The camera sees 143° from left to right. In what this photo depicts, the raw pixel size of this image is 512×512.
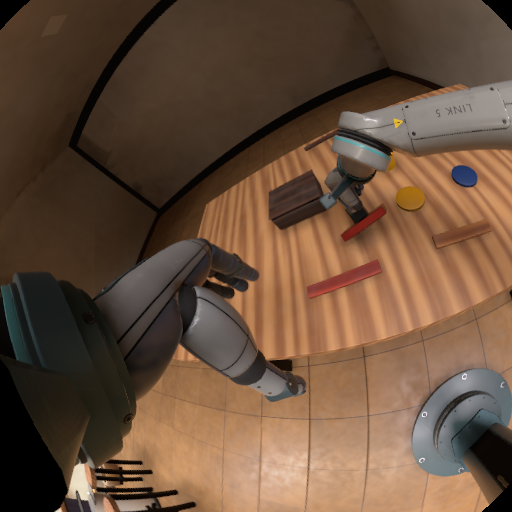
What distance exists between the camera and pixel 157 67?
2378mm

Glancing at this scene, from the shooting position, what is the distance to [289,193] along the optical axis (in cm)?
57.0

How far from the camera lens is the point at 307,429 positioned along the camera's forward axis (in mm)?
812

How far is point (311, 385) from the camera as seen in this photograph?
95.4cm

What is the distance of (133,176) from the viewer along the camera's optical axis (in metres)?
4.471

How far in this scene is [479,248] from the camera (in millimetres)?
228

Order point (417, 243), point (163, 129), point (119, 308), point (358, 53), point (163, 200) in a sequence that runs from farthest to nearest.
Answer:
point (163, 200) → point (163, 129) → point (358, 53) → point (417, 243) → point (119, 308)

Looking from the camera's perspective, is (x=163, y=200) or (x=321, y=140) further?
(x=163, y=200)

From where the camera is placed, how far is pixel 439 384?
0.541 m

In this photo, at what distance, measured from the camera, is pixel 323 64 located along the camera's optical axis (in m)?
2.397

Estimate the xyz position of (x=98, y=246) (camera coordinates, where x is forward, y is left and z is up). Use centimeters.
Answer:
(329.5, 317.0, 19.1)

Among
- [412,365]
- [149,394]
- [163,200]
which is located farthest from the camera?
[163,200]

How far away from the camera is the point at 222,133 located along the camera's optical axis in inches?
146.28

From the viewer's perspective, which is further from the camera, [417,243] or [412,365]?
[412,365]

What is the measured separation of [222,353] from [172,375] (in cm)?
210.9

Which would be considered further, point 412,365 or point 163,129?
point 163,129

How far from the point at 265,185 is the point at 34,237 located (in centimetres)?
421.5

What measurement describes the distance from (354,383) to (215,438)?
1.073 m

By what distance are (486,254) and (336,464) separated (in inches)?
44.63

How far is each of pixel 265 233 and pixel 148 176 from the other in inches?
203.24

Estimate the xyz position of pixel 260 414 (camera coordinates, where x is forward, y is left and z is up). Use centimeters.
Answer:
(101.5, -2.8, -98.5)

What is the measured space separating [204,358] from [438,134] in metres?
0.246

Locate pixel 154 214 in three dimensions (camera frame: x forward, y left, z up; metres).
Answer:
(4.772, 2.606, 1.066)
